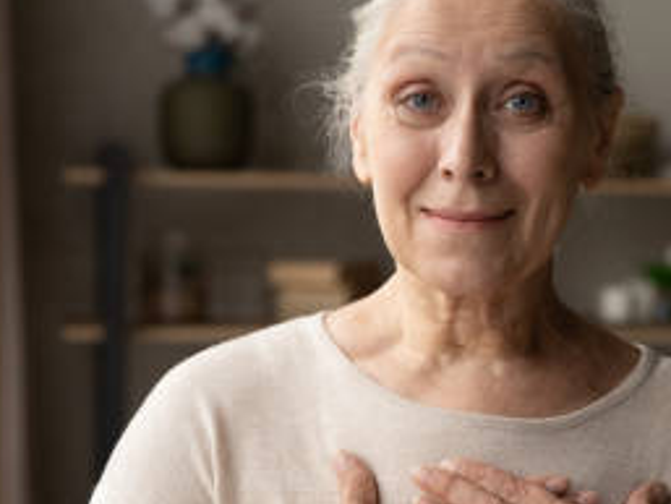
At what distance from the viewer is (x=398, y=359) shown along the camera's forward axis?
126 centimetres

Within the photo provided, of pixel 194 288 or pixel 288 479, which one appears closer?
pixel 288 479

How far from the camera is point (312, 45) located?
3656 mm

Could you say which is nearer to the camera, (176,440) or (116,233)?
(176,440)

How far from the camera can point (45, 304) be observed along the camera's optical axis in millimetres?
3628

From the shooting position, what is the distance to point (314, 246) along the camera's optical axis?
369 cm

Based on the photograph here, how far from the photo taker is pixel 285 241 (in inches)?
145

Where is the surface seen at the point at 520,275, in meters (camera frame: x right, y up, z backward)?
(0.14, -0.02, -1.21)

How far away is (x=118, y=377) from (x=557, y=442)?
2.19m

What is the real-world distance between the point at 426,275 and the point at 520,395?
12 centimetres

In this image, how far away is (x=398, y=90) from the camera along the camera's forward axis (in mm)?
1198

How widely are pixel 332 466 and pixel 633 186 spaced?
2.26m

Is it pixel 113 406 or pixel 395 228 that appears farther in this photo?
pixel 113 406

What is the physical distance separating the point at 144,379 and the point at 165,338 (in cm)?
37

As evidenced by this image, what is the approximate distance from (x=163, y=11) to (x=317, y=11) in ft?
1.40

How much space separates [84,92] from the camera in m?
3.63

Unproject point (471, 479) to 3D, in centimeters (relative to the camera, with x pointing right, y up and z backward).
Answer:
(10, -17, -116)

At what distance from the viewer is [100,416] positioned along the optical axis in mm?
3415

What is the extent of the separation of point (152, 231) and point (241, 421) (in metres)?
2.48

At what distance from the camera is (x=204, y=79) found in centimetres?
339

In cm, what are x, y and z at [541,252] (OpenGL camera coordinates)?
(16, 0, -121)
